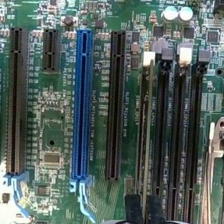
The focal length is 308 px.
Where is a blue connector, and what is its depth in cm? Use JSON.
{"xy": [82, 107], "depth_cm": 18.6}
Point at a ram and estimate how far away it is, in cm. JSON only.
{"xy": [143, 145], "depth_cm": 18.9}
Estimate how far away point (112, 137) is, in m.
0.19
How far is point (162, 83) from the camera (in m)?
0.18
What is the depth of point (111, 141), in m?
0.19
